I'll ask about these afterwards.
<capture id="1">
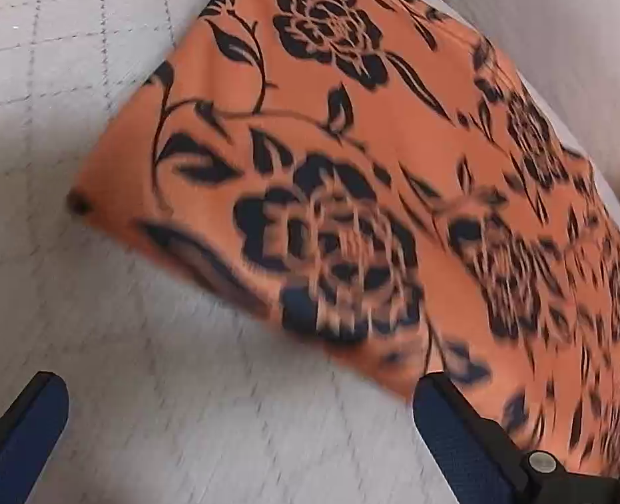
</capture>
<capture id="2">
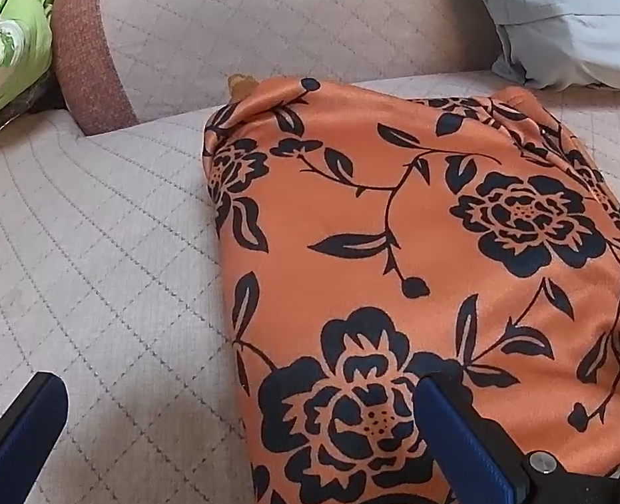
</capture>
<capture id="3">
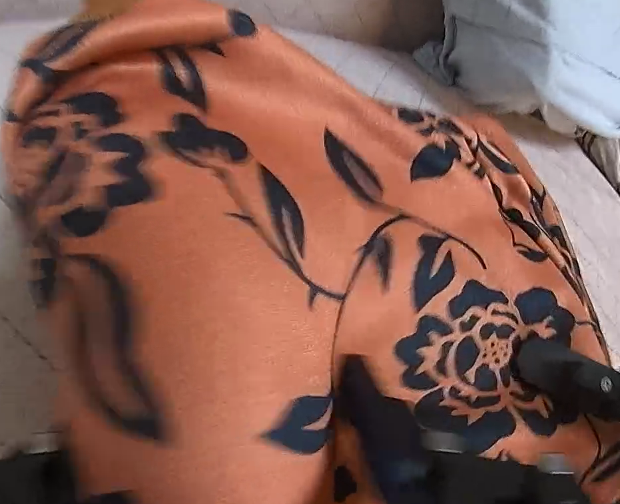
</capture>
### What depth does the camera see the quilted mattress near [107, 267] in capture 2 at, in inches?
About 10.1 inches.

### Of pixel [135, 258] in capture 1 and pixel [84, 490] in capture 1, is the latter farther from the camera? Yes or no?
No.

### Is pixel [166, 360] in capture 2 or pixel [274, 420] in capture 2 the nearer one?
Pixel [274, 420] in capture 2.

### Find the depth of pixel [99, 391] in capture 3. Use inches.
About 2.7 inches.

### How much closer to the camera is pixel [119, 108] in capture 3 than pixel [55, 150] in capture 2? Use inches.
11.4 inches.

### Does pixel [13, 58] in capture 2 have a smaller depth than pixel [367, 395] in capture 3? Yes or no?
No.

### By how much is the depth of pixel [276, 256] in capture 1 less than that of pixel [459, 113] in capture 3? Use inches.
7.3 inches.

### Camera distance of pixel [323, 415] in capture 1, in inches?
About 5.9 inches.

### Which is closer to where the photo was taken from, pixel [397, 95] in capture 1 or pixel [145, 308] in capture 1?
Pixel [145, 308] in capture 1.

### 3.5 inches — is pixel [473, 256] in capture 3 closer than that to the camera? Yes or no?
No.

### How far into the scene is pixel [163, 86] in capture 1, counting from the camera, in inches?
About 5.1 inches.

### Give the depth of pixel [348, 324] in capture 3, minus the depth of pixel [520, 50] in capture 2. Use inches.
-8.2 inches.

